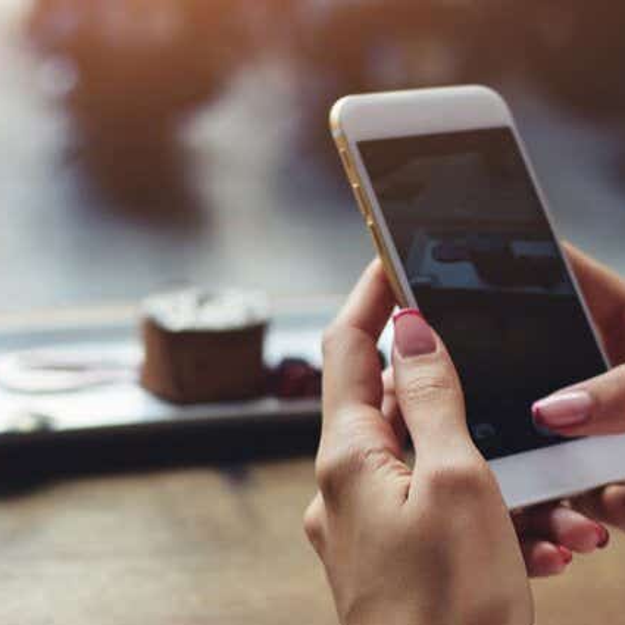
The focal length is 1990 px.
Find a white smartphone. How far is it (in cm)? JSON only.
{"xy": [481, 275], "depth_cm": 71.8}
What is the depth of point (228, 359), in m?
0.826
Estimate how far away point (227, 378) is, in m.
0.829
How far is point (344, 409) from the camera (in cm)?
65.6
